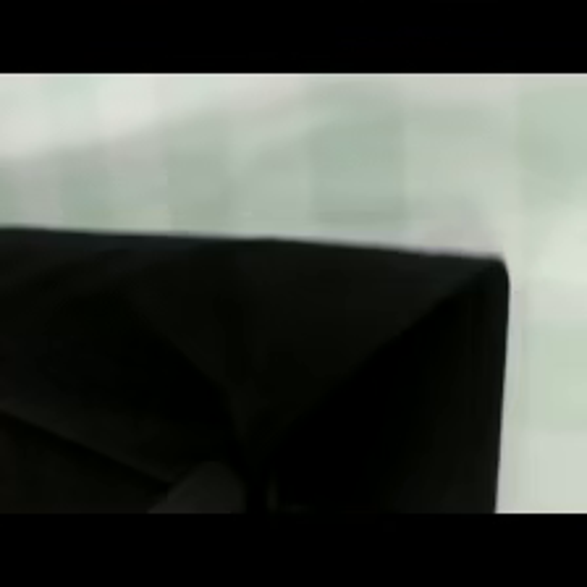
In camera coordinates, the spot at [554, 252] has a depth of eight inches.
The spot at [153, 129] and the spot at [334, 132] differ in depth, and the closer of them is the spot at [334, 132].
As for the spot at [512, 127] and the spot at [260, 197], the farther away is the spot at [260, 197].
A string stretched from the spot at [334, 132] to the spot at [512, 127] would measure three inches.
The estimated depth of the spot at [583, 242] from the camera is eight inches.
